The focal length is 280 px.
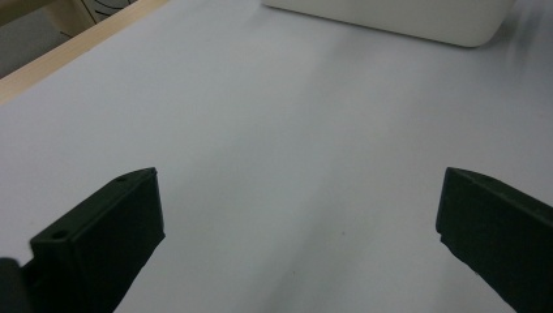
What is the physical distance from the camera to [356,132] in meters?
0.234

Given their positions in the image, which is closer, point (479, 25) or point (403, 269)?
point (403, 269)

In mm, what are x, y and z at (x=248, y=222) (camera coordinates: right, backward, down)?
(-19, -194, 45)

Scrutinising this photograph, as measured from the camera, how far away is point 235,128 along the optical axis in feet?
0.809

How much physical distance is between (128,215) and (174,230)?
130 millimetres

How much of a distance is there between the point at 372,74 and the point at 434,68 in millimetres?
61

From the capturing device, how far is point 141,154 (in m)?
0.237

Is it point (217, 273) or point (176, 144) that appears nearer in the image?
point (217, 273)

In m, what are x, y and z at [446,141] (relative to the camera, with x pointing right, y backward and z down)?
(0.134, -0.221, -0.012)

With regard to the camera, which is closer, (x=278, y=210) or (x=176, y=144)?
(x=278, y=210)

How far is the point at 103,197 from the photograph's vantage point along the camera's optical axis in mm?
71

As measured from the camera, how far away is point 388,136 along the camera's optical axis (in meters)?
0.229

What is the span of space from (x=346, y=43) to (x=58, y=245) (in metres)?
0.314

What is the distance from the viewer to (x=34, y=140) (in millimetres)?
256

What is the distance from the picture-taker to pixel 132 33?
36.0cm

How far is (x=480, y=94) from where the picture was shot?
0.249m

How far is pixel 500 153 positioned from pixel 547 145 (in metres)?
0.036
